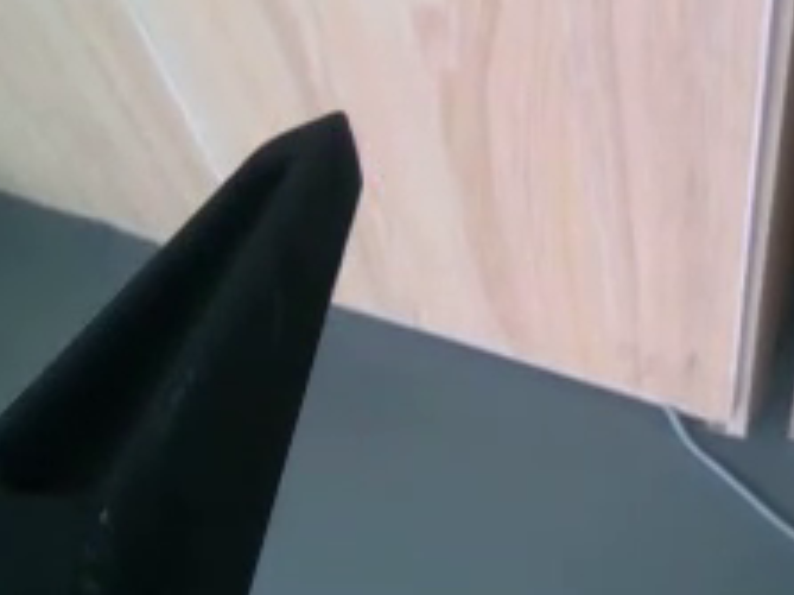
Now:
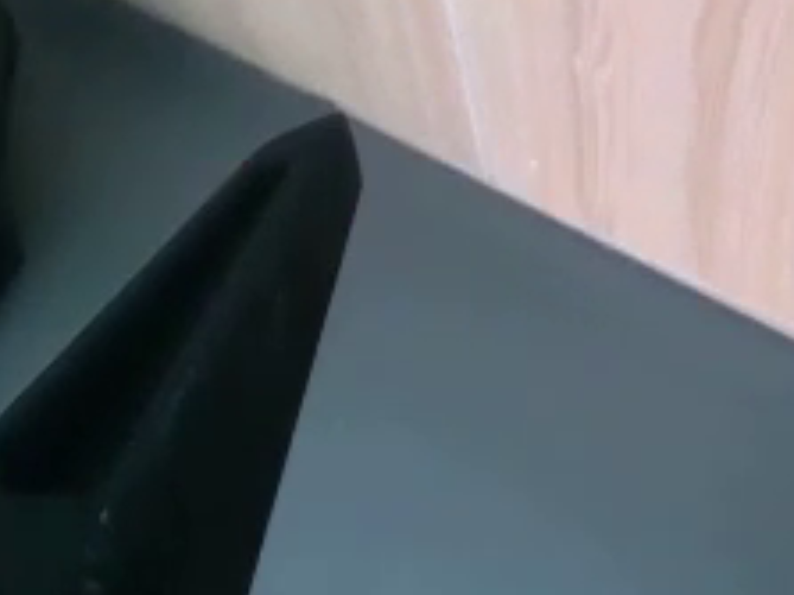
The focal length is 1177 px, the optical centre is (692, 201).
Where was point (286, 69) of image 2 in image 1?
[44, 195]
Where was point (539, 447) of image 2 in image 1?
[377, 555]
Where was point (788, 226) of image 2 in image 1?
[586, 295]
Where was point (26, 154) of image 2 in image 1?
out of view
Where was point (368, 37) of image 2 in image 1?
[119, 161]
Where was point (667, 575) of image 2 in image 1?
out of view
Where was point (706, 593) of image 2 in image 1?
out of view
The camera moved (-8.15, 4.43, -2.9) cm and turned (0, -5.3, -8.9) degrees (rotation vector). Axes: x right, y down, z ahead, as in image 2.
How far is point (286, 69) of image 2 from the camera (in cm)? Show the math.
In image 1: (44, 195)
Lens distortion: small
Without the rotation = (44, 195) rotated by (0, 5.3, 8.9) degrees = (187, 108)
Shift in x = 187 − 286 = -99 px
Pixels from centre = 187 − 692 = -505 px
Depth = (focal length × move right − pixels from centre × move ahead) ÷ shift = (1177 × (-8.15) − (-505) × (-2.9)) ÷ (-99) = (-9592.55 − 1464.5) ÷ (-99) = -11057.05 ÷ (-99) = 111.7 cm
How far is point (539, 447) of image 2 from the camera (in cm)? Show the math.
In image 1: (377, 555)
Lens distortion: small
Without the rotation = (377, 555) rotated by (0, 5.3, 8.9) degrees = (441, 504)
Shift in x = 441 − 539 = -98 px
Pixels from centre = 441 − 692 = -251 px
Depth = (focal length × move right − pixels from centre × move ahead) ÷ shift = (1177 × (-8.15) − (-251) × (-2.9)) ÷ (-98) = (-9592.55 − 727.9) ÷ (-98) = -10320.45 ÷ (-98) = 105.3 cm
